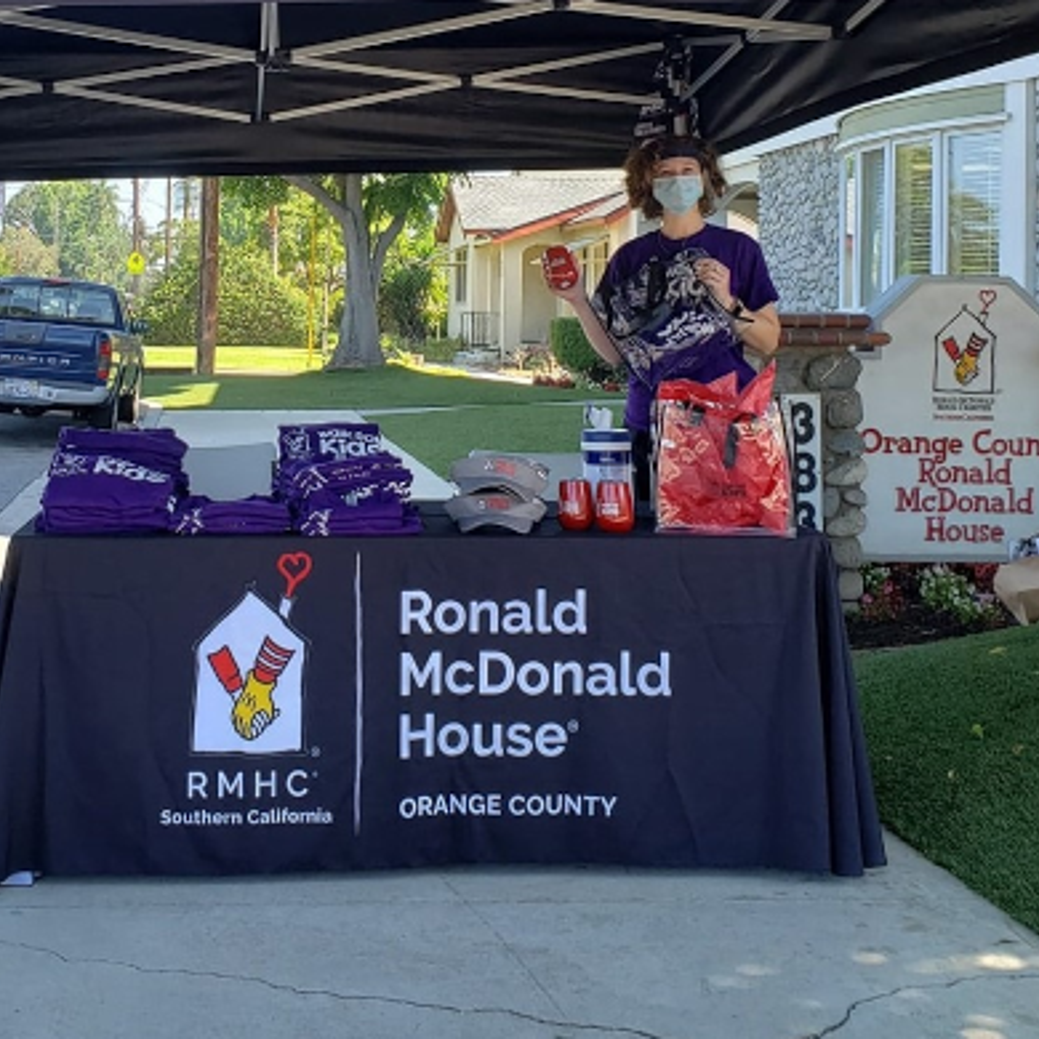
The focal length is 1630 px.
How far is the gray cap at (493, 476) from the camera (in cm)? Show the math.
Endpoints: (451, 471), (547, 478)
True size ≈ 28.2 cm
Size in pixels = √((547 - 451)² + (478 - 471)²) = 96 px
Distance from the camera = focal length × true size / size in pixels = 1630 × 28.2 / 96 = 478.8 cm
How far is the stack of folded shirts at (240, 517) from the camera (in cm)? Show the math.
Endpoints: (175, 517), (292, 517)
True size ≈ 33.2 cm
Size in pixels = 292 - 175 = 117 px
Distance from the camera = focal length × true size / size in pixels = 1630 × 33.2 / 117 = 462.5 cm
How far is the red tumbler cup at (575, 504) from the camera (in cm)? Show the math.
Endpoints: (575, 478), (575, 531)
True size ≈ 15.3 cm
Size in pixels = 531 - 478 = 53 px
Distance from the camera = focal length × true size / size in pixels = 1630 × 15.3 / 53 = 470.5 cm
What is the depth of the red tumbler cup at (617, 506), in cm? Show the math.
Endpoints: (614, 480), (614, 533)
True size ≈ 15.4 cm
Size in pixels = 533 - 480 = 53 px
Distance from the camera = focal length × true size / size in pixels = 1630 × 15.4 / 53 = 473.6 cm
